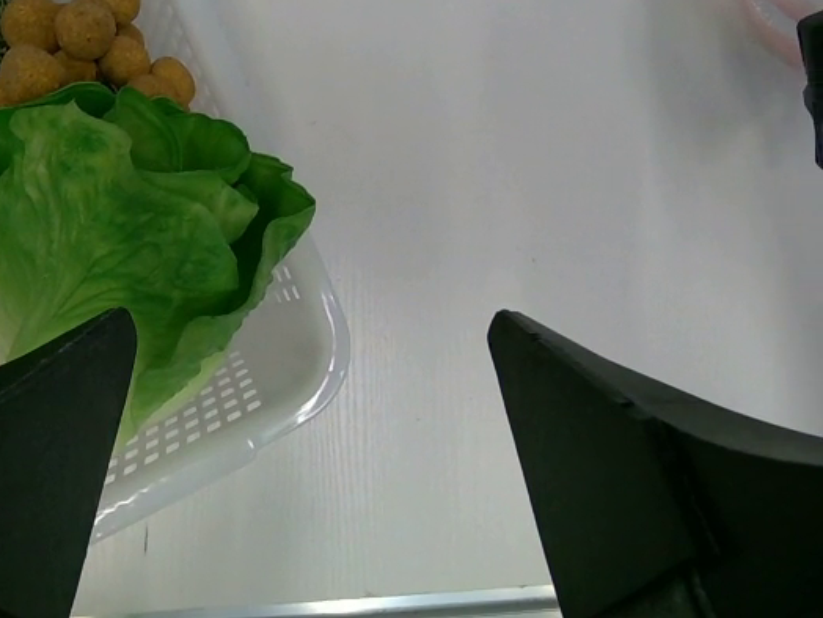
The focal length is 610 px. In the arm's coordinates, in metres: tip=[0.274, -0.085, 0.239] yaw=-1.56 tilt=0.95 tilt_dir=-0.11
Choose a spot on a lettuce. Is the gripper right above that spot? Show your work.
Lettuce: at (101, 220)
Going straight down, the gripper lands at: (260, 307)
Error right in the image ≈ -0.062 m
Error up in the image ≈ 0.031 m
Image right, in the arm's axes = (cos(yaw), sin(yaw)) = (cos(-1.56), sin(-1.56)) = (0.011, -1.000)
Image up, in the arm's axes = (-sin(yaw), cos(yaw)) = (1.000, 0.011)
Move = error right · image right + error up · image up = -0.062 · (0.011, -1.000) + 0.031 · (1.000, 0.011) = (0.030, 0.062) m
New position = tip + move = (0.274, -0.085) + (0.030, 0.062) = (0.304, -0.023) m
Length of the move = √(0.030² + 0.062²) = 0.069 m
Lined up (within 0.02 m)? 0.069 ≥ 0.02, so no
